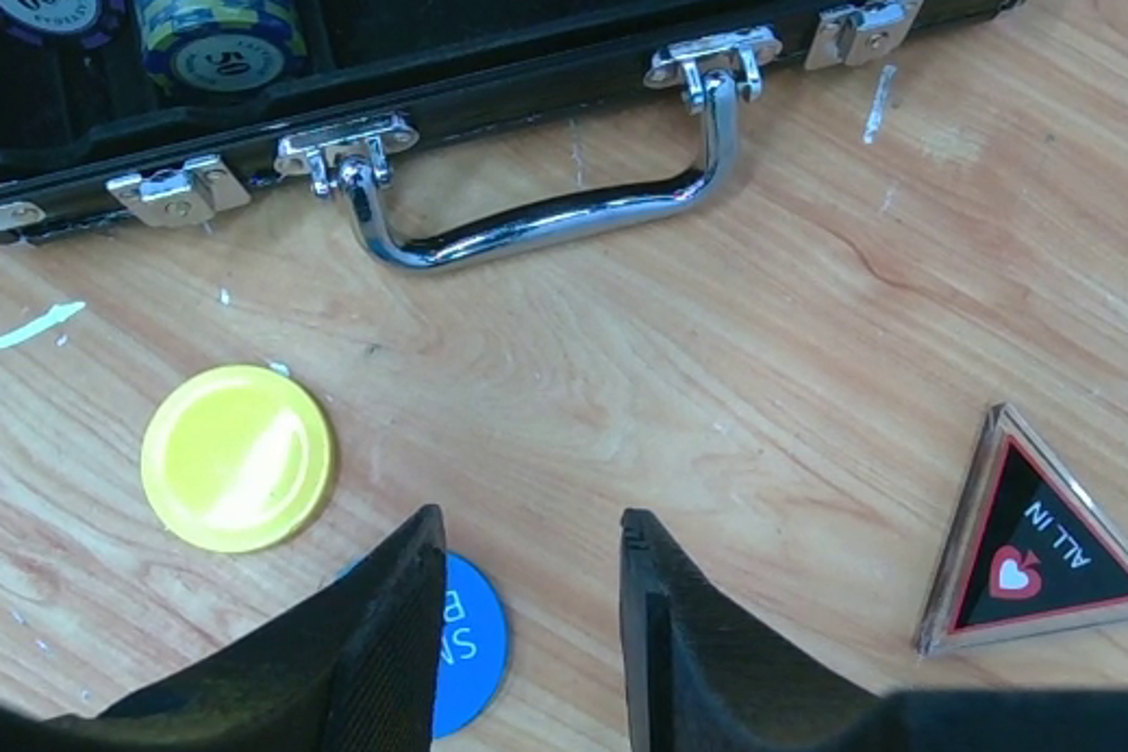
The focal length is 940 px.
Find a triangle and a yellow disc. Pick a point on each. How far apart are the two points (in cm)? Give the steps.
Triangle: pixel (1039, 572), depth ~ 24.4 cm
Yellow disc: pixel (240, 435), depth ~ 24.7 cm
Offset in the image plane ~ 21.4 cm
Depth offset = 24.7 - 24.4 = 0.3 cm
Total distance = sqrt(offset in the image plane**2 + depth offset**2) = sqrt(21.4**2 + 0.3**2) = 21.4 cm
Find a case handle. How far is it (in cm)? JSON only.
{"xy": [713, 66], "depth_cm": 23.6}
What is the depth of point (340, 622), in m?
0.10
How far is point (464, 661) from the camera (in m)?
0.24
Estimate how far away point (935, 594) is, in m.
0.24
